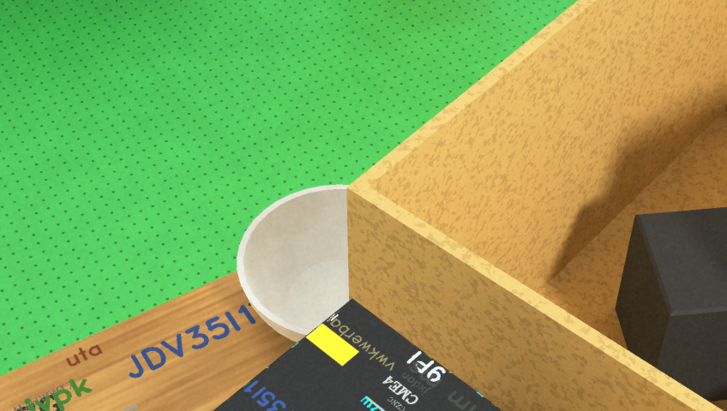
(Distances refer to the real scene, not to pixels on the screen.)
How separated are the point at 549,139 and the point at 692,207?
0.151 m

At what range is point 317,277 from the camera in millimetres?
629

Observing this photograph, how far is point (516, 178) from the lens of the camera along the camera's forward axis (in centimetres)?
53.4

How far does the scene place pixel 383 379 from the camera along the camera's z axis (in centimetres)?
35.2

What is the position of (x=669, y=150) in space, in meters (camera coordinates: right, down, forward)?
(0.156, -0.028, 0.670)

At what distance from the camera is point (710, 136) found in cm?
69.6

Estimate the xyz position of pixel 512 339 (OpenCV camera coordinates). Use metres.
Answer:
(0.048, 0.043, 0.423)

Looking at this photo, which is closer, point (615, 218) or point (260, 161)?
point (615, 218)

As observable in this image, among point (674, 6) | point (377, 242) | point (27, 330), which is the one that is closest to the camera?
point (377, 242)

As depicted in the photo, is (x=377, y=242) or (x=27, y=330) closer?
(x=377, y=242)

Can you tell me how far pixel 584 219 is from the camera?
62.2 centimetres

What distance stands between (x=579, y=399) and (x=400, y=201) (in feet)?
0.315

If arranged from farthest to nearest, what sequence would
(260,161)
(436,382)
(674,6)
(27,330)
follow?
(260,161), (27,330), (674,6), (436,382)

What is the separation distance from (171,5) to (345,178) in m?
0.441

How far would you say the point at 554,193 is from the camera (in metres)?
0.575

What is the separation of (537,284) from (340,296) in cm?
9.2

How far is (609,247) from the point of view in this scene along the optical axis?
25.30 inches

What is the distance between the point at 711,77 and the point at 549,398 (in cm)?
29.2

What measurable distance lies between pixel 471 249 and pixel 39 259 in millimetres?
1152

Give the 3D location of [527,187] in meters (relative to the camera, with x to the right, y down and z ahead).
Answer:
(0.068, -0.008, 0.548)

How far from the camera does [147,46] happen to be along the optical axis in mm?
1871

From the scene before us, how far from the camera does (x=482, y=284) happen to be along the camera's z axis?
41.7 centimetres
